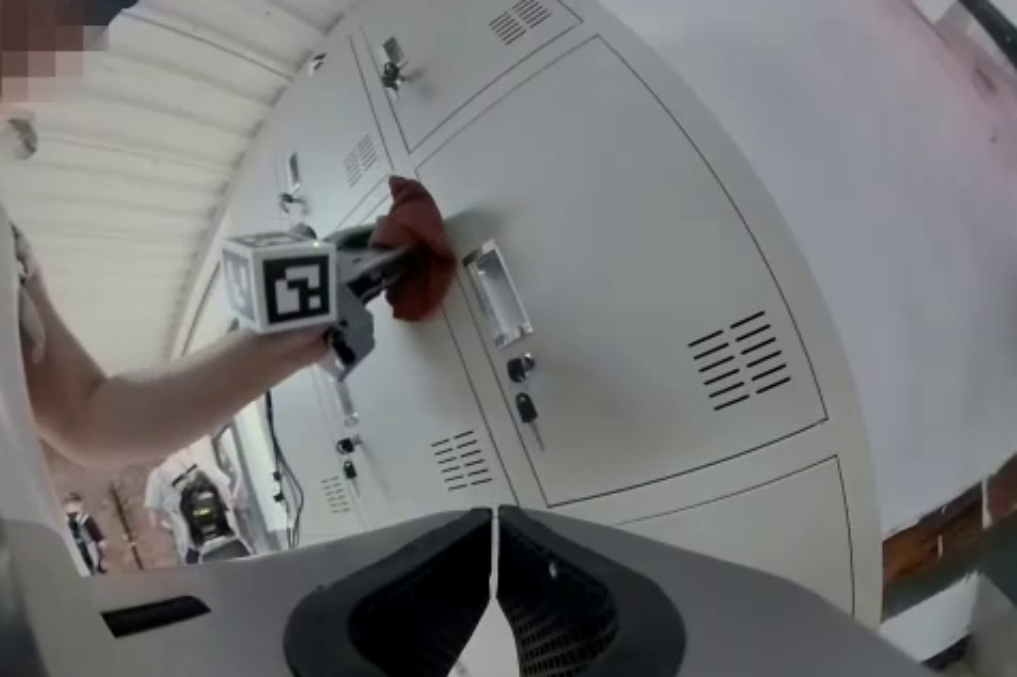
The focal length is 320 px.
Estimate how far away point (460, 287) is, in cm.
33.3
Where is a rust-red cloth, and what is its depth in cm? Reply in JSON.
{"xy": [415, 221], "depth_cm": 29.1}
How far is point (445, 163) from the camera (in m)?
0.34
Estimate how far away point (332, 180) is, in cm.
45.8
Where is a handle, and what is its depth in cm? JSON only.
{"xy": [509, 323], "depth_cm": 30.5}
